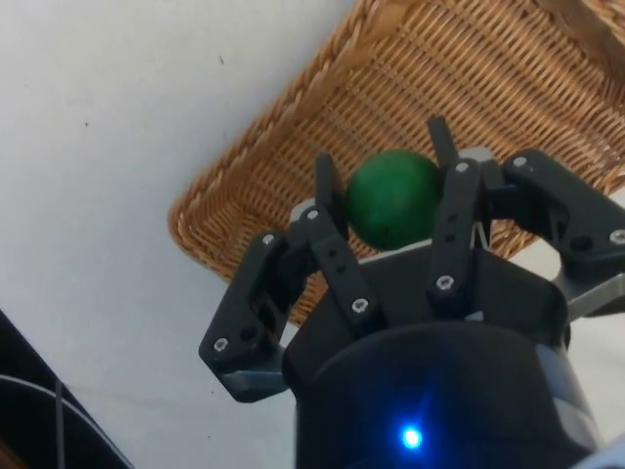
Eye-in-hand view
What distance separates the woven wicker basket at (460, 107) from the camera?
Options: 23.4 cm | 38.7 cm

38.7 cm

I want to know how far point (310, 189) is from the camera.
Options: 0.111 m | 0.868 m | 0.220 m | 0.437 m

0.437 m

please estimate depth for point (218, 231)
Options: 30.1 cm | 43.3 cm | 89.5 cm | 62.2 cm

43.3 cm

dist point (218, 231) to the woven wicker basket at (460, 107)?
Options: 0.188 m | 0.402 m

0.188 m

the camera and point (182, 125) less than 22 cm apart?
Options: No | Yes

No

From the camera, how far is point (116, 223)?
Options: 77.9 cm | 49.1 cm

49.1 cm

